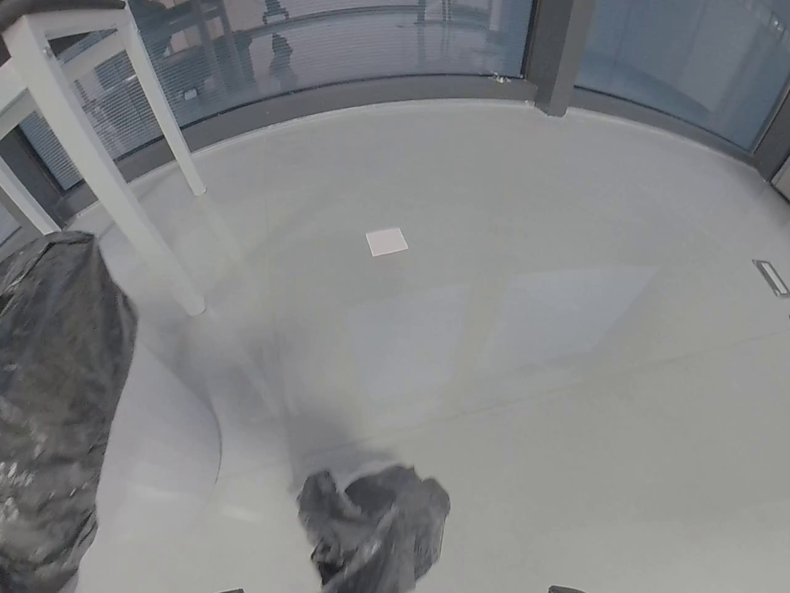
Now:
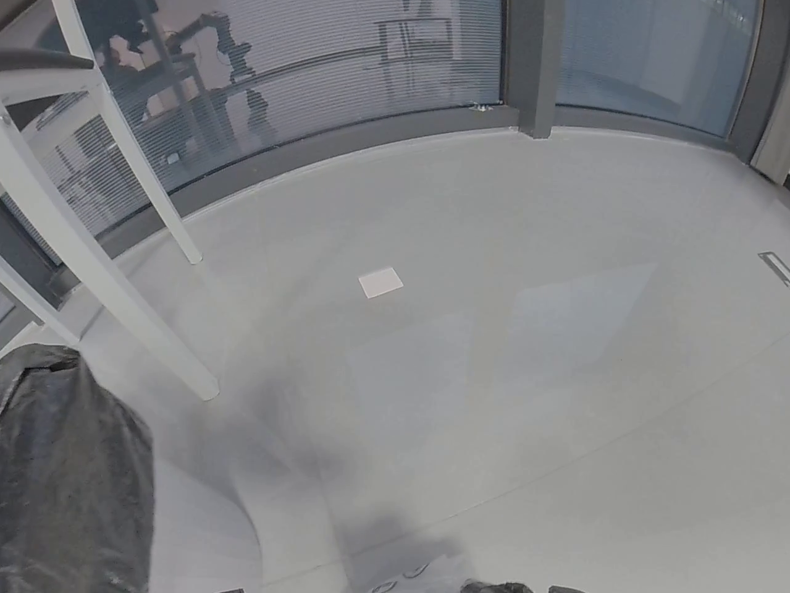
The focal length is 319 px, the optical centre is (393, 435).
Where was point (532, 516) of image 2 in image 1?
[468, 444]
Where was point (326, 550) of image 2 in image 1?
[279, 452]
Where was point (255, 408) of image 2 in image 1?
[236, 326]
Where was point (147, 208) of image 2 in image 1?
[158, 140]
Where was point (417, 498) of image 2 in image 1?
[366, 415]
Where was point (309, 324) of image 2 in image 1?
[296, 258]
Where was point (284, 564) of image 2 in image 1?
[241, 462]
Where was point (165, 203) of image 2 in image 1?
[176, 136]
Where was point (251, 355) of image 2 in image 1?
[239, 281]
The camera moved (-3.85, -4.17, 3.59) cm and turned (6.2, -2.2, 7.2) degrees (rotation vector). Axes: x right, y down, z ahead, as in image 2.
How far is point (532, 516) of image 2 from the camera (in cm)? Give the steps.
Same point in image 1: (468, 444)
Lens distortion: too large to triangulate
Depth ≈ 28.2 cm
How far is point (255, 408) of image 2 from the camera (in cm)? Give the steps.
Same point in image 1: (236, 326)
Lens distortion: too large to triangulate
Depth ≈ 36.9 cm
